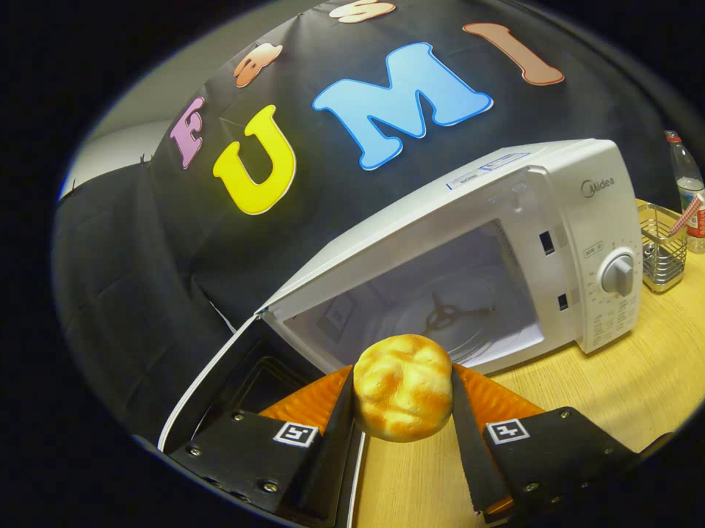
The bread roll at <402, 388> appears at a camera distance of 4.0 inches.
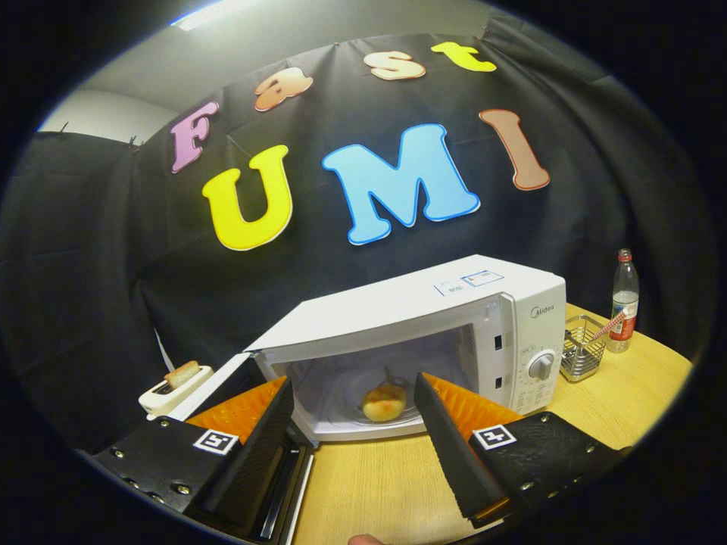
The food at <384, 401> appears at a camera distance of 12.2 inches.
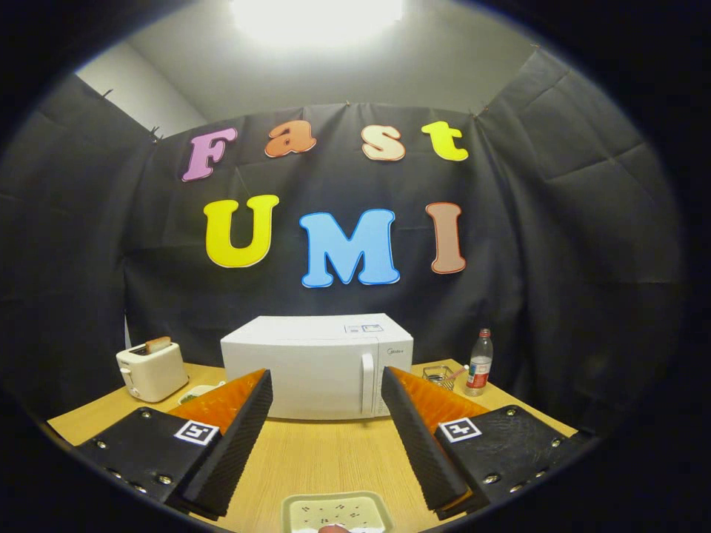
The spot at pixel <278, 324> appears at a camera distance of 22.6 inches.
